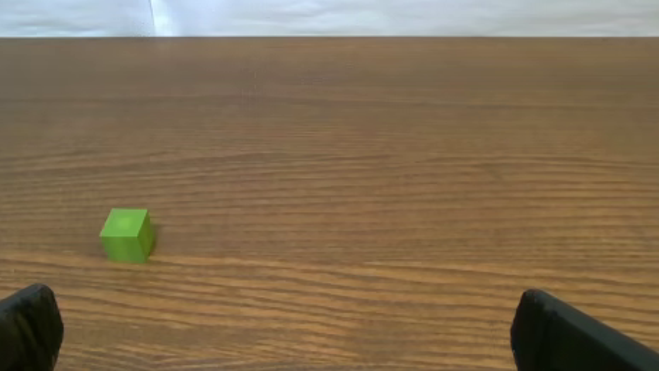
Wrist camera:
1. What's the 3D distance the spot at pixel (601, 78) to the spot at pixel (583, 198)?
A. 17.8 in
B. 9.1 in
B
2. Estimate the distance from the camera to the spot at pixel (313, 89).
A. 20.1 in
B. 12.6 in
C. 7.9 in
A
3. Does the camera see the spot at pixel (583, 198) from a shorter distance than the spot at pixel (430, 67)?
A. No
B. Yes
B
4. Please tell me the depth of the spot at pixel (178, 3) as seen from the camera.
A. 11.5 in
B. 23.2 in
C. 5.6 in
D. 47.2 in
B
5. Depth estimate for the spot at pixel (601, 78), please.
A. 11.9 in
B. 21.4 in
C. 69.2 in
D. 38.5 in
B
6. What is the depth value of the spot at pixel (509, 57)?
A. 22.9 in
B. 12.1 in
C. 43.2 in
A
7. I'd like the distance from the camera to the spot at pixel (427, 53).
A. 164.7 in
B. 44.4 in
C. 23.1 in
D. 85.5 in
C
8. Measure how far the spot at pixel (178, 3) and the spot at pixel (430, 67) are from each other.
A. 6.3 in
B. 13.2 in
B
